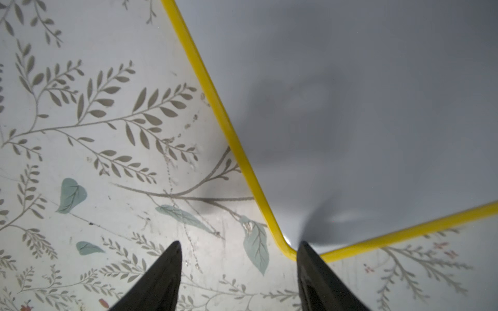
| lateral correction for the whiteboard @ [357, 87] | Right |
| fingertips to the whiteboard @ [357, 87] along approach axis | 0.020 m |
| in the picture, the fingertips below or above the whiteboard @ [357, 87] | Below |
